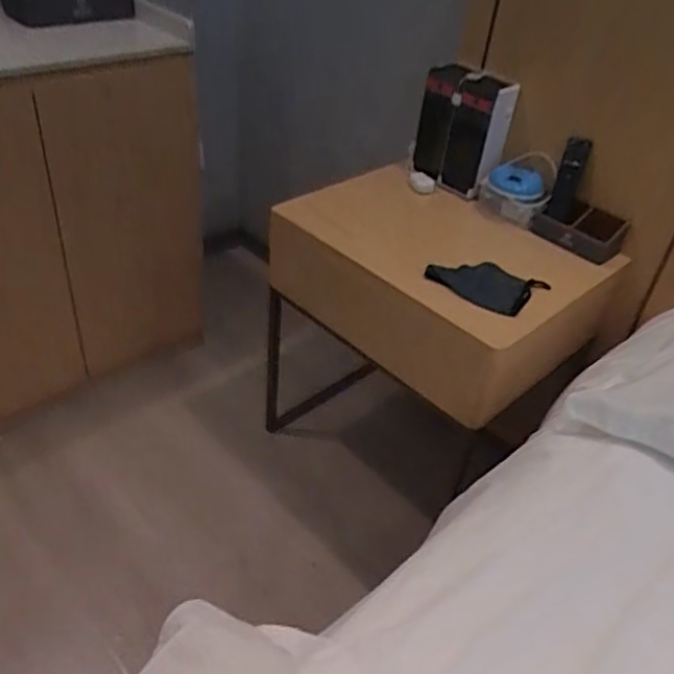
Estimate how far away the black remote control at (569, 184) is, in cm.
130.3
